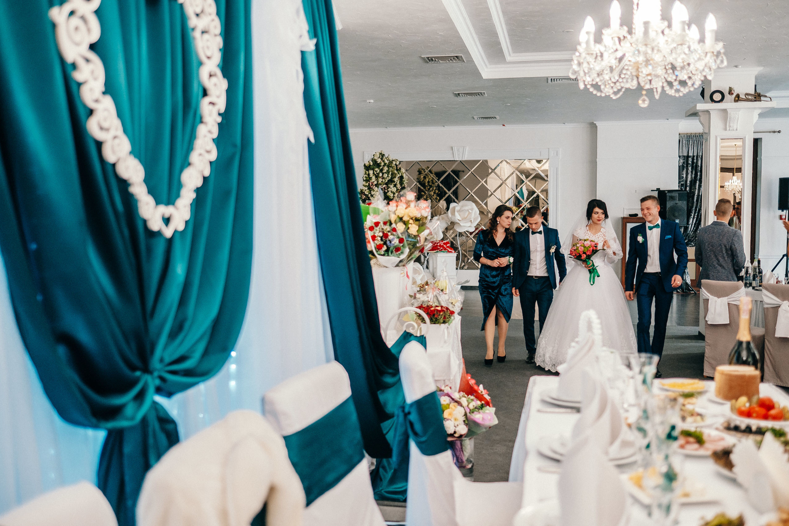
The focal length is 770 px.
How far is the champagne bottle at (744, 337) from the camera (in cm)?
233.0
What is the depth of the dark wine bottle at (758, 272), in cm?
815.0
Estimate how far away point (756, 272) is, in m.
8.505
